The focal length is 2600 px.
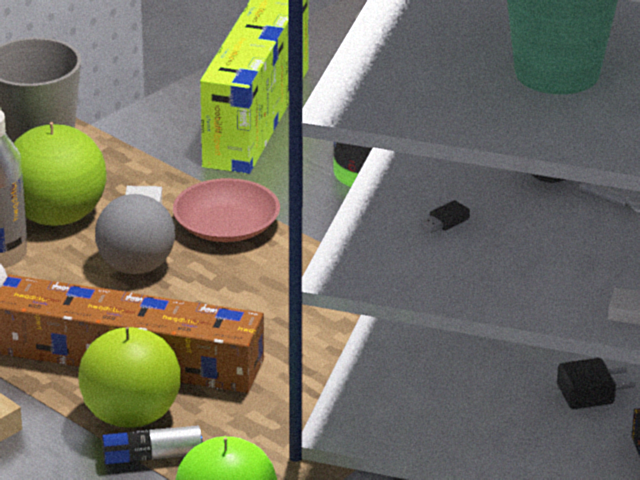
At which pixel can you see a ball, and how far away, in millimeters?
[134, 233], 2029 millimeters

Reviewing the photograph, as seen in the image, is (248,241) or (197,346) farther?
(248,241)

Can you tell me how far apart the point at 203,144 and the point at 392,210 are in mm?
353

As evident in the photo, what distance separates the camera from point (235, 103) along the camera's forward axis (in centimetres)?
216.2

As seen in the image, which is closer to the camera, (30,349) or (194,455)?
(194,455)

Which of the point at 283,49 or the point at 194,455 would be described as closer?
the point at 194,455

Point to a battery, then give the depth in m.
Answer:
(150, 444), 1.860 m

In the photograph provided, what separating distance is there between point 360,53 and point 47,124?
44.3 cm

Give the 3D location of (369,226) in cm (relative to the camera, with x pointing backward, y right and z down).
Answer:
(-186.2, 3.5, -1.0)

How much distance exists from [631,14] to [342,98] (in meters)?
0.24

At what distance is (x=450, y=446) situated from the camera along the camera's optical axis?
6.134ft

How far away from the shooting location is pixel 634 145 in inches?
66.76

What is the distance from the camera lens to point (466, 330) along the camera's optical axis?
1.77 meters

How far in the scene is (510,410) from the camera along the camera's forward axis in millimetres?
1906

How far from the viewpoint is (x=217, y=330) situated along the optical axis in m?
1.93

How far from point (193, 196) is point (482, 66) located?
42.9 cm

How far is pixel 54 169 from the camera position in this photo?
2.08 metres

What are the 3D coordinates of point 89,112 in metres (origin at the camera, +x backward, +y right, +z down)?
(-2.739, -0.243, -0.134)

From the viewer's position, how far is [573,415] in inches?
74.84
